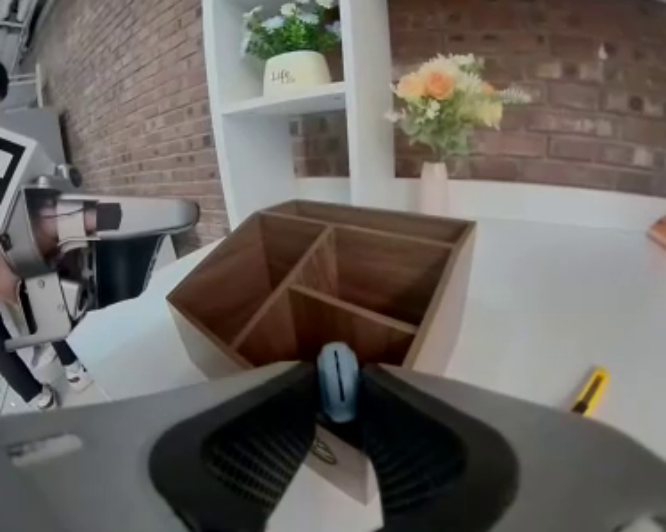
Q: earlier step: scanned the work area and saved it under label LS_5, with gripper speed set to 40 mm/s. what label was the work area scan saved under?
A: LS_5
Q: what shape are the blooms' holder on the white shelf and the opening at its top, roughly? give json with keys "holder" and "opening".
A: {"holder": "rounded pot", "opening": "round"}
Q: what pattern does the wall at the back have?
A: rows of bricks
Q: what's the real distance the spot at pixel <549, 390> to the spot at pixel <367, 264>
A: ~179 millimeters
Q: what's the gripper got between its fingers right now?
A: it's holding a small light blue object with a rounded end and a dark slit.
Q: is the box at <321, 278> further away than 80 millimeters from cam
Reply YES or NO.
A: YES
